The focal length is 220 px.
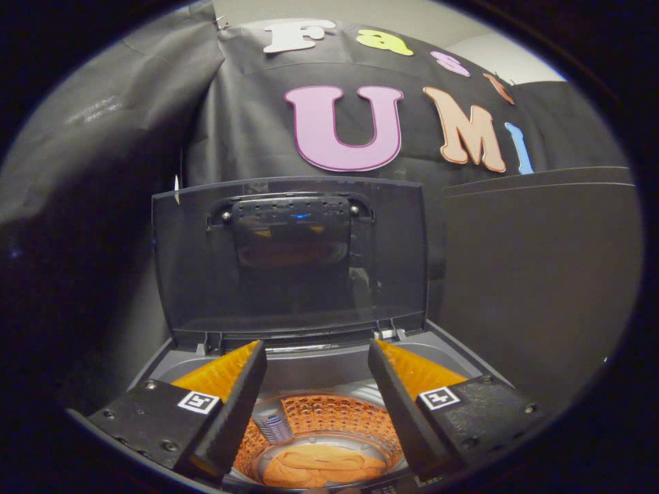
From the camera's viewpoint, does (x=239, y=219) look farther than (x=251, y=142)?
No

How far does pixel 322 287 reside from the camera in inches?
10.00

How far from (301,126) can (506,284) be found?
539 mm

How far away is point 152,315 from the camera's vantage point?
23.4 cm

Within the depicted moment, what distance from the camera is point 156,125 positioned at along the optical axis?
0.724 feet

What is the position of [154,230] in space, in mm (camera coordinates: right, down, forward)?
(-204, -25, 204)

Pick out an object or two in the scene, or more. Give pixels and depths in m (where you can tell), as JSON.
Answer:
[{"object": "lid", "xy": [288, 274], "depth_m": 0.245}, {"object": "drum", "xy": [329, 418]}, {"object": "washing machine", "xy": [460, 357], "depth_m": 0.193}]

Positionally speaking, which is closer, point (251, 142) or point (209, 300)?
point (209, 300)

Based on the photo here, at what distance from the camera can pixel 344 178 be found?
0.25 m

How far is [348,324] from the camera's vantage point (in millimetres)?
261

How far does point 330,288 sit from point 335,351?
83mm

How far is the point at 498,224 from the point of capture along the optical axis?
0.632ft

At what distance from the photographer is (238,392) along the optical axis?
0.07 m

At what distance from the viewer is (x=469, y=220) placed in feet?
0.79

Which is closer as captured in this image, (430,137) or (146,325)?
(146,325)

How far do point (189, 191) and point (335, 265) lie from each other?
0.20 metres

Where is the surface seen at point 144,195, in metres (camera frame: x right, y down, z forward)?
(-0.290, -0.099, 0.256)

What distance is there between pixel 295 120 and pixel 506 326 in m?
0.60
